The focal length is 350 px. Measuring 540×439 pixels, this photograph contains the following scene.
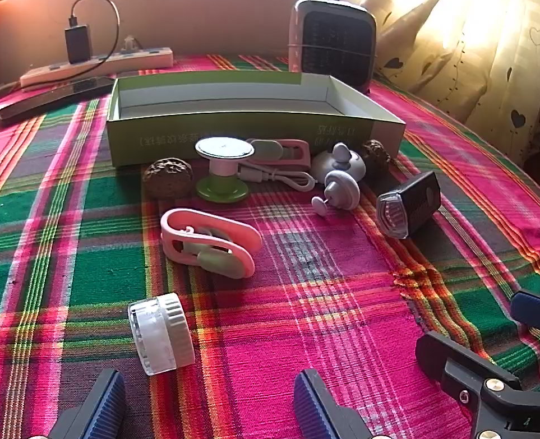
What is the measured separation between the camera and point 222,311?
143 millimetres

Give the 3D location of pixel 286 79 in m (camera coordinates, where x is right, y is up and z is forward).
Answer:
(0.024, 0.161, 0.375)

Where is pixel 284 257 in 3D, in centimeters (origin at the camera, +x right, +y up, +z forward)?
(0.8, -1.9, 17.7)

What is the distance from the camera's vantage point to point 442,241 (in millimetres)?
213

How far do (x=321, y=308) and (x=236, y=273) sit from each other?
0.138 ft

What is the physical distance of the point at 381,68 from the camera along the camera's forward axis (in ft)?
2.33

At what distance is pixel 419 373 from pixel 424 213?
0.367 feet

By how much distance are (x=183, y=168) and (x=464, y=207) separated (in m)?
0.23

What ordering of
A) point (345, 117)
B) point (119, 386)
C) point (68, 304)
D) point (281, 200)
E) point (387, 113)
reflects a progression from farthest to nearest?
point (387, 113), point (345, 117), point (281, 200), point (68, 304), point (119, 386)

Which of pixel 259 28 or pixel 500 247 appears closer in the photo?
pixel 500 247

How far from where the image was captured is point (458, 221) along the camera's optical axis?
0.24 metres

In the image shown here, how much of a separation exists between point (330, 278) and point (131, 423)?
113 millimetres

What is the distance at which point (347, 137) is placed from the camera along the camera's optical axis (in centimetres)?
27.0

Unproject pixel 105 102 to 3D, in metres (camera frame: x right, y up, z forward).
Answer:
(-0.181, 0.144, 0.354)

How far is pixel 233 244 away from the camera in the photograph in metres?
0.15

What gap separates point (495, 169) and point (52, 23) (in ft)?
2.58

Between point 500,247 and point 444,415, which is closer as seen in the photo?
point 444,415

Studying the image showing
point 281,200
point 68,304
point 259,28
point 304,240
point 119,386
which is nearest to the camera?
point 119,386

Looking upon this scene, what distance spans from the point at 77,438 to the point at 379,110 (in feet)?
1.09

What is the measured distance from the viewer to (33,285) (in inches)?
5.44

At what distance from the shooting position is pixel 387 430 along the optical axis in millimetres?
107

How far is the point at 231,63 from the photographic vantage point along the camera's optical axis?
0.57 m
